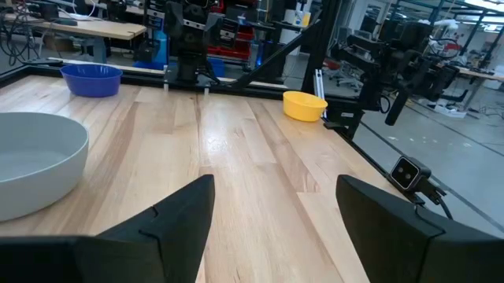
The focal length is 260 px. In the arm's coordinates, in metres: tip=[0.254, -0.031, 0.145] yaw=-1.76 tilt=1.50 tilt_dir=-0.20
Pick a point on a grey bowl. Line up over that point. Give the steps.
Grey bowl: pixel (32, 160)
Where the gripper would land: below the picture
Offset right in the picture ~ -0.284 m
Offset up in the picture ~ 0.202 m
Picture right, in the arm's axes = (cos(yaw), sin(yaw)) = (cos(-1.76), sin(-1.76)) = (-0.188, -0.982)
Picture up, in the arm's axes = (-sin(yaw), cos(yaw)) = (0.982, -0.188)
Move = offset right * picture right + offset up * picture up = -0.284 * (-0.188, -0.982) + 0.202 * (0.982, -0.188) = (0.252, 0.241) m
New position = tip + move = (0.254, -0.031) + (0.252, 0.241) = (0.506, 0.210) m
Distance to move = sqrt(0.252**2 + 0.241**2) = 0.349 m
Lined up already (within 0.02 m)? 0.349 >= 0.02, so no
